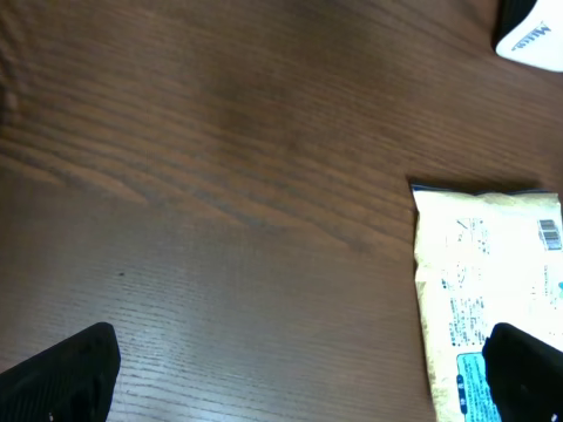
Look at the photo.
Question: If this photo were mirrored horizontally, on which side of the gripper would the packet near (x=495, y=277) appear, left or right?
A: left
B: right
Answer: A

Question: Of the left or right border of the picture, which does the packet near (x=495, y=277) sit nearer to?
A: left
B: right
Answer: B

